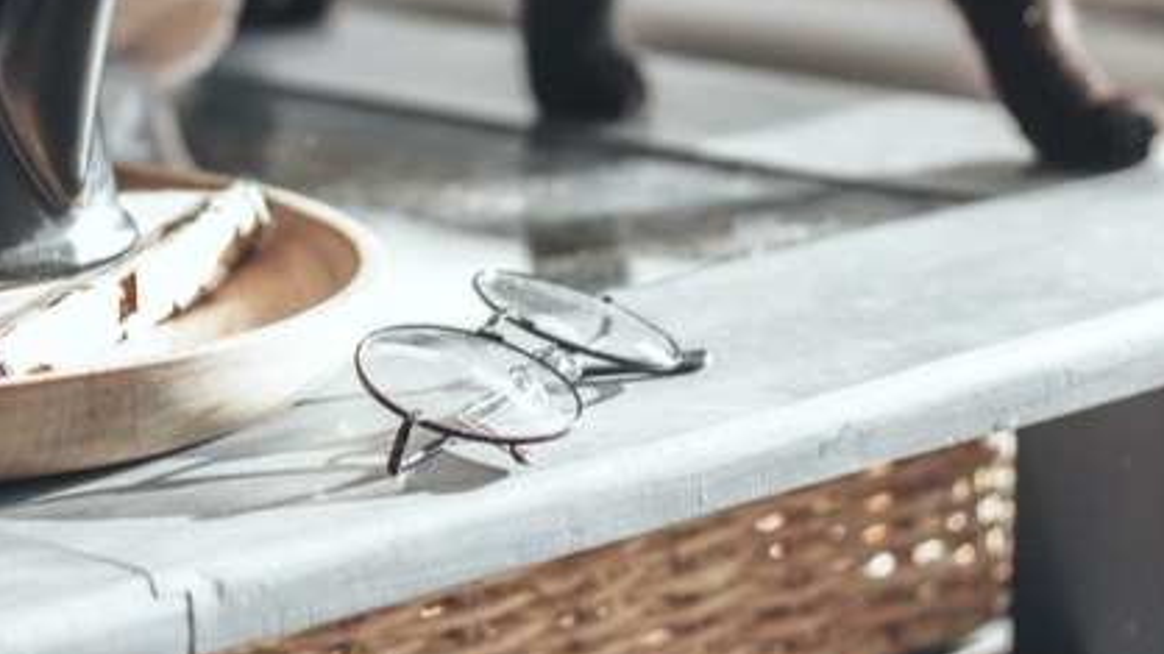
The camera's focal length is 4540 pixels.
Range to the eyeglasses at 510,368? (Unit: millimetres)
About 1259 mm from the camera.
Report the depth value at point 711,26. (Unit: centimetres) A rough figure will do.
That's 189 cm.
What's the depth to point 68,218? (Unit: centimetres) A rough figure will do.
About 129 cm.
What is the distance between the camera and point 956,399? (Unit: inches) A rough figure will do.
Maybe 50 in.
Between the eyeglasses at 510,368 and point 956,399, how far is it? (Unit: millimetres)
125 mm
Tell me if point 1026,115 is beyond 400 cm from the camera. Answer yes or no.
no
